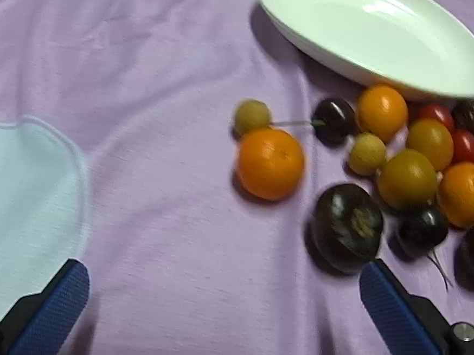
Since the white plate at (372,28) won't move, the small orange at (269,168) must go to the right in the image to meet it.
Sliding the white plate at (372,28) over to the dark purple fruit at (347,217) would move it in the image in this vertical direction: down.
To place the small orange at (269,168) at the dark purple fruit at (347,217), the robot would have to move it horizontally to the right in the image.
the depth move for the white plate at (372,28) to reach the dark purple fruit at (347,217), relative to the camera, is closer
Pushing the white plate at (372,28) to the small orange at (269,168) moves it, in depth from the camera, closer
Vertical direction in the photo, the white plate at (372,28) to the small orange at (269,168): down.
